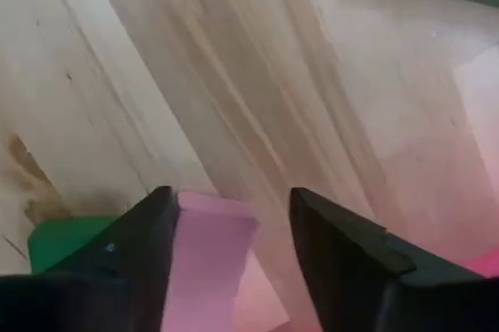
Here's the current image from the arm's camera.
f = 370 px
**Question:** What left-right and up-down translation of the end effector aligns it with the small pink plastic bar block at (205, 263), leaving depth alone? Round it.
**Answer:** For a straight-on approach to the small pink plastic bar block at (205, 263), shift the end effector 1 centimeter to the left and 2 centimeters down.

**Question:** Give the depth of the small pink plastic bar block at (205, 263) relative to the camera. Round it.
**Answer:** The scene depth at the small pink plastic bar block at (205, 263) is 11 centimeters.

